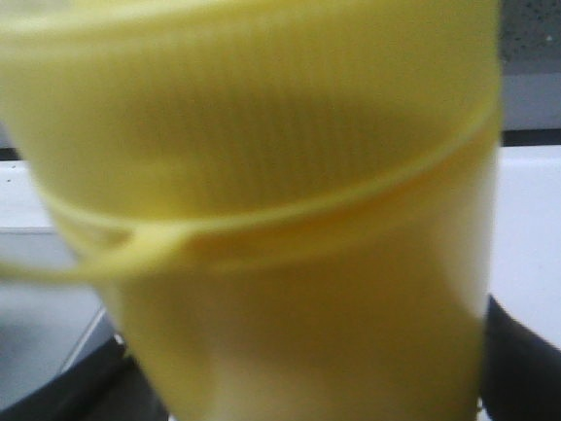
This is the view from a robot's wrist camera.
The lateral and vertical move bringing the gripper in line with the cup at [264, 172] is 2 cm left and 4 cm up.
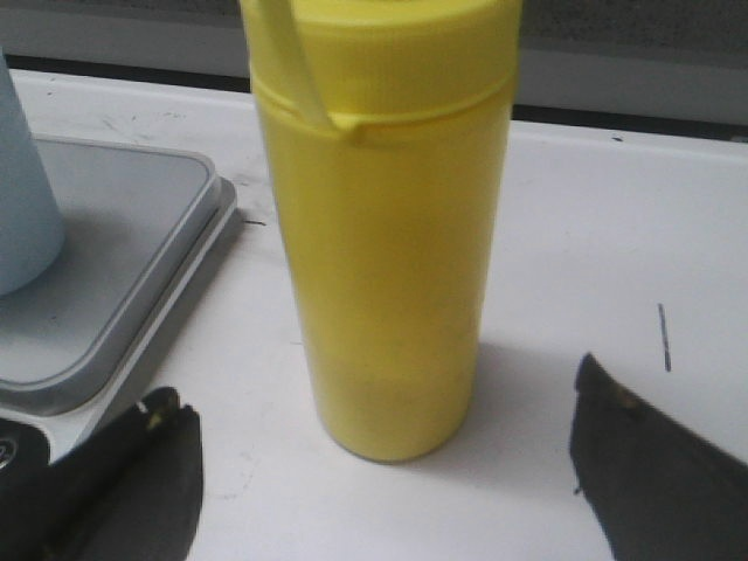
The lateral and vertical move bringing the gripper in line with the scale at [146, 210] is 11 cm left and 0 cm up.
